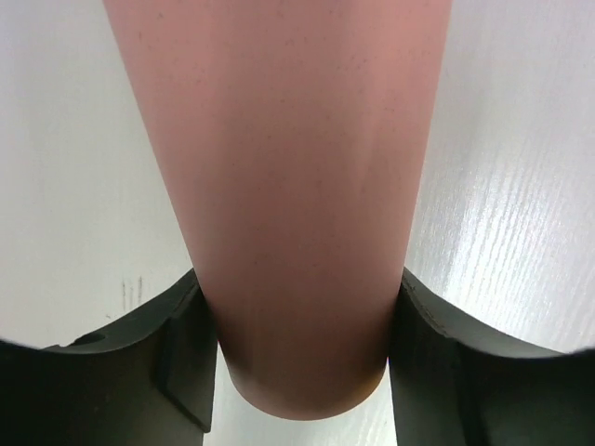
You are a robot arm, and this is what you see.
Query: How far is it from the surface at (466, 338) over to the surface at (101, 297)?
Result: Around 17.4 centimeters
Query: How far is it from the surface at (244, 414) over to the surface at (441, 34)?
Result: Around 19.4 centimeters
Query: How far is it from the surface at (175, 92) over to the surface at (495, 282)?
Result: Around 14.5 centimeters
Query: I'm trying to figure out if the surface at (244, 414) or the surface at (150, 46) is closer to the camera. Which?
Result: The surface at (150, 46)
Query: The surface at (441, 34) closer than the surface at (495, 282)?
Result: Yes
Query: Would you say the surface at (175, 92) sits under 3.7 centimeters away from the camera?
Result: No
